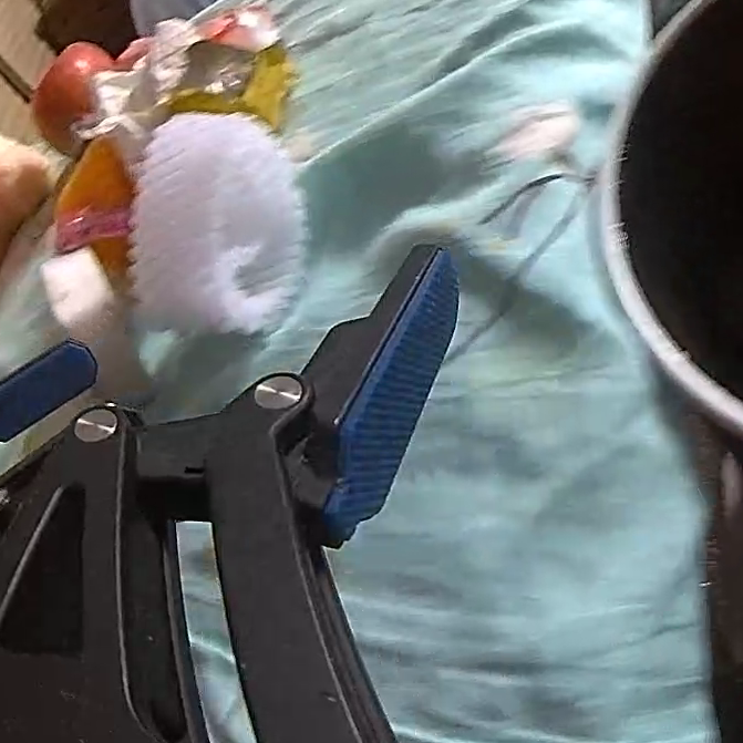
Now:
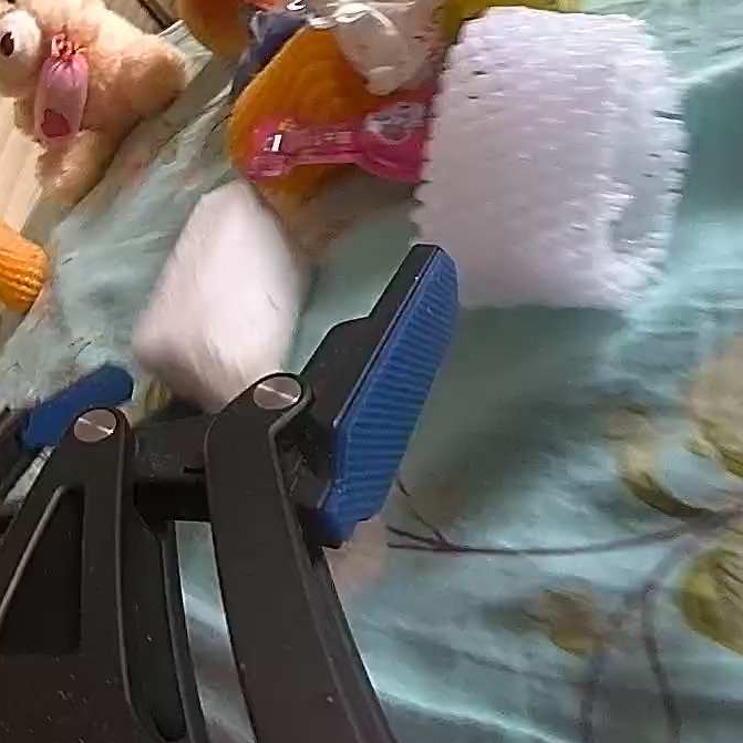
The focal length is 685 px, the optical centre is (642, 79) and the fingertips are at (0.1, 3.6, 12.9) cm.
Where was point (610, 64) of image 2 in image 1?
[220, 154]
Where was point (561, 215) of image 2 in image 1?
[194, 266]
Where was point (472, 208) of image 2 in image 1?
[150, 265]
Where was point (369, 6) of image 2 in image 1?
[124, 116]
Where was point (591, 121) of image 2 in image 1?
[207, 196]
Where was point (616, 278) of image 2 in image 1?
[243, 309]
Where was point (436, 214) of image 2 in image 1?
[139, 270]
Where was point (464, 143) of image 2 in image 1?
[144, 217]
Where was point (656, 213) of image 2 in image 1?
[285, 259]
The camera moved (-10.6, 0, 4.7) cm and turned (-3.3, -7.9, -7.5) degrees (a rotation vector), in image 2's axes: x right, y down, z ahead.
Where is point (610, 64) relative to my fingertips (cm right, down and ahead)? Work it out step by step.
In image 1: (220, 154)
Lens distortion: too large to triangulate
Depth by eye: about 16.8 cm
Right of the camera = (x - centre x) * depth / focal length = (610 - 642) * 16.8 / 685 = -0.8 cm
Down from the camera = (y - centre y) * depth / focal length = (64 - 79) * 16.8 / 685 = -0.4 cm
Offset = (right, down, depth) - fingertips = (-0.8, -0.4, 16.8) - (0.1, 3.6, 12.9) = (-0.9, -4.0, 3.9) cm
Between the fingers? no
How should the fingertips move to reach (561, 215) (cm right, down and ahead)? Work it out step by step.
In image 1: (194, 266)
Lens distortion: too large to triangulate
Depth by eye: about 16.0 cm
Right of the camera = (x - centre x) * depth / focal length = (561 - 642) * 16.0 / 685 = -1.9 cm
Down from the camera = (y - centre y) * depth / focal length = (215 - 79) * 16.0 / 685 = 3.2 cm
Offset = (right, down, depth) - fingertips = (-1.9, 3.2, 16.0) - (0.1, 3.6, 12.9) = (-2.0, -0.4, 3.1) cm
Between the fingers? no
